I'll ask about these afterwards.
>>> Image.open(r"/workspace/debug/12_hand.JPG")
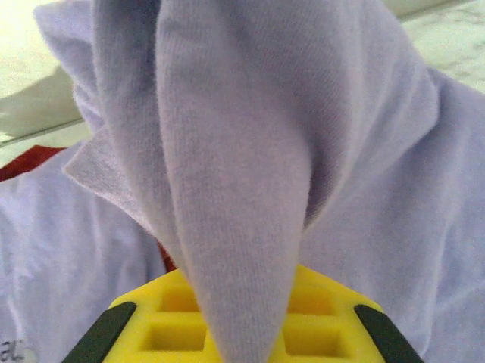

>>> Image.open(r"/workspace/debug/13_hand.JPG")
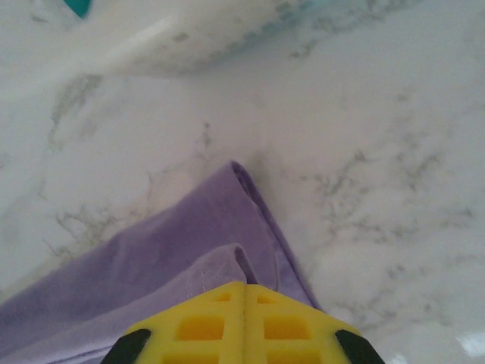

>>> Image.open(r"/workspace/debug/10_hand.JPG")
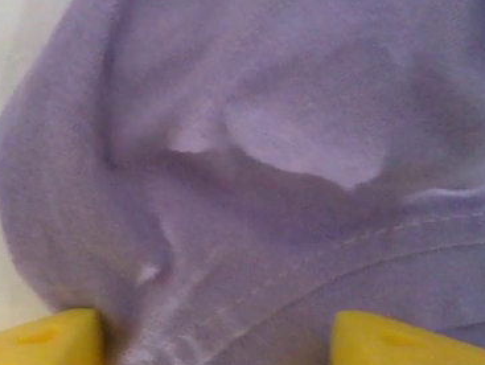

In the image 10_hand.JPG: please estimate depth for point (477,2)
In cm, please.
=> Approx. 9 cm
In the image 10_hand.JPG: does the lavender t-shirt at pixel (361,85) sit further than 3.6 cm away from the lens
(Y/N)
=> Y
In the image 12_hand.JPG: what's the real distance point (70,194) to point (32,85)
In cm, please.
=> Approx. 15 cm
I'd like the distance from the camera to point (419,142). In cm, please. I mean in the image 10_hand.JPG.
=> Approx. 9 cm
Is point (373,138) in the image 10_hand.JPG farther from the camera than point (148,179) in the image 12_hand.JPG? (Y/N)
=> Y
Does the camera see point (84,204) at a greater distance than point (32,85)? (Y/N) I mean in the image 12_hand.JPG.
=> N
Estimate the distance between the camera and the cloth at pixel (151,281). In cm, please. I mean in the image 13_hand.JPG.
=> Approx. 20 cm
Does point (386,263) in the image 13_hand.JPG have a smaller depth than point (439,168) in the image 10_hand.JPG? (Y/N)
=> N
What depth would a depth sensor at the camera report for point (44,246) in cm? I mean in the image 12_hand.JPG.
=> Approx. 22 cm
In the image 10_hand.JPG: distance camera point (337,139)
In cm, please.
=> Approx. 9 cm
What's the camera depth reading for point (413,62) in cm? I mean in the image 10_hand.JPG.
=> Approx. 9 cm
